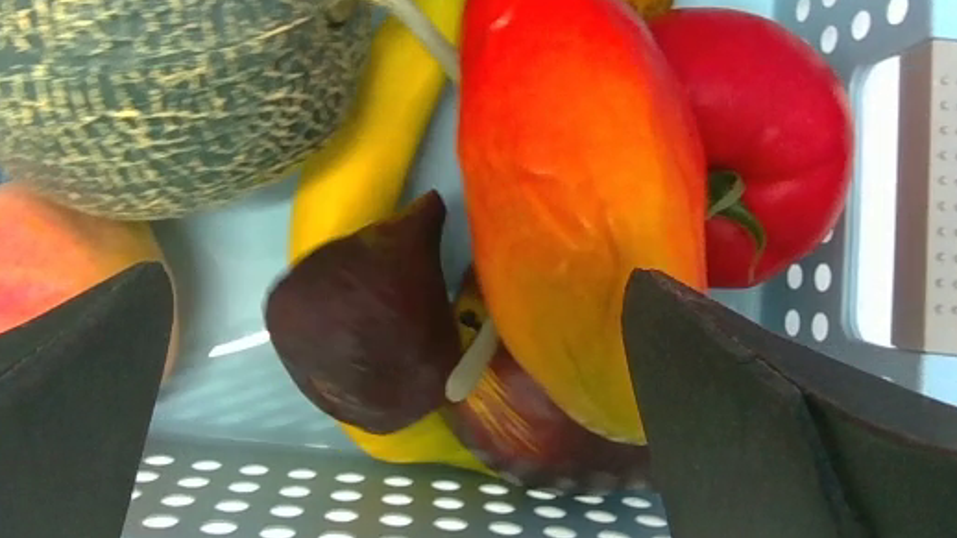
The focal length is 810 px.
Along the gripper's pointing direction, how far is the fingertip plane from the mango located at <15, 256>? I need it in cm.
3.8 cm.
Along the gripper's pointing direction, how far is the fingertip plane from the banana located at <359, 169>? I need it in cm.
7.5 cm.
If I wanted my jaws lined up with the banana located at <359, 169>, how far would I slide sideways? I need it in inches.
Left 0.5 in.
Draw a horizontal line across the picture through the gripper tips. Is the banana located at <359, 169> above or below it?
Above.
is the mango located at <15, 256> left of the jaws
Yep.
